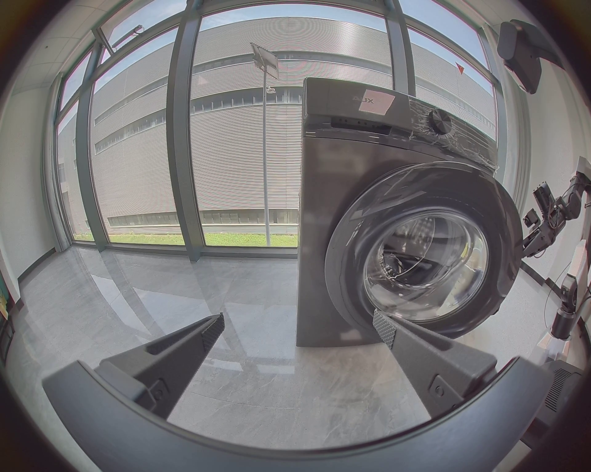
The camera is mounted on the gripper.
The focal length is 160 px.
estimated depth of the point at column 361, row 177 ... 291 mm
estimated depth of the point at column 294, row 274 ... 1011 mm
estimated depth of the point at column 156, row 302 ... 696 mm
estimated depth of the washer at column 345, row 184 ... 299 mm
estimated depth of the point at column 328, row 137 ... 262 mm
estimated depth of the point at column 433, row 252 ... 402 mm
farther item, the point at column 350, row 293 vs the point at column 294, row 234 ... the point at column 294, row 234
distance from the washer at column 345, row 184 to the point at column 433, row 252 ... 380 mm
